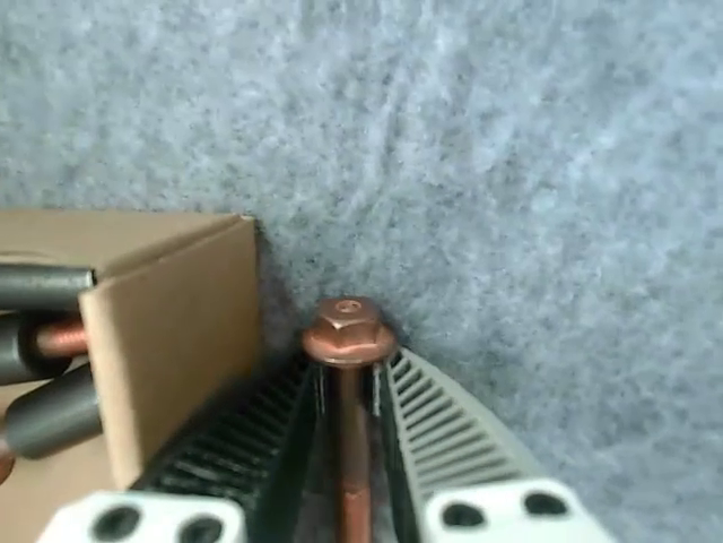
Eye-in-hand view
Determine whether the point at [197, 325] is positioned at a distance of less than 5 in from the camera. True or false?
true
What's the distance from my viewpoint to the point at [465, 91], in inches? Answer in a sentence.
The point at [465, 91] appears at a camera distance of 3.9 in.
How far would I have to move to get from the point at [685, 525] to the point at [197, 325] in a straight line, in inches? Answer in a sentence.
The point at [197, 325] lies at a distance from the point at [685, 525] of about 4.8 in.
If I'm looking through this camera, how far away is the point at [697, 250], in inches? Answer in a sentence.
The z-distance from the camera to the point at [697, 250] is 4.0 in.
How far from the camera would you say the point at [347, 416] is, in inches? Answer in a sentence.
From the viewpoint of this photo, the point at [347, 416] is 4.4 in away.
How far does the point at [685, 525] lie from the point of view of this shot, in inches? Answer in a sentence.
Measured from the camera, the point at [685, 525] is 4.8 in away.
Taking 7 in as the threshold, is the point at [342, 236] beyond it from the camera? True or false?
false
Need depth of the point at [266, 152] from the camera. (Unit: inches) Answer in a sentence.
The depth of the point at [266, 152] is 4.4 in.
